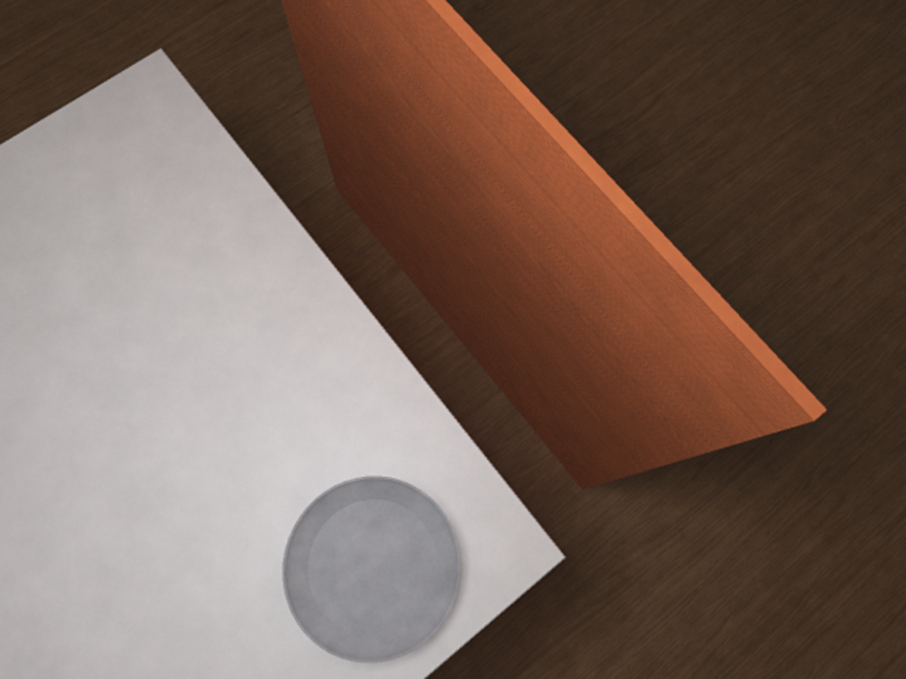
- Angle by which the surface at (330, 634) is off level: 26°
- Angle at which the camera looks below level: 74°
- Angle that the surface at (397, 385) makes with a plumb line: 90°
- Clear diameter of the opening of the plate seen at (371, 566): 10 inches
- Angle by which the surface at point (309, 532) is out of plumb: 65°
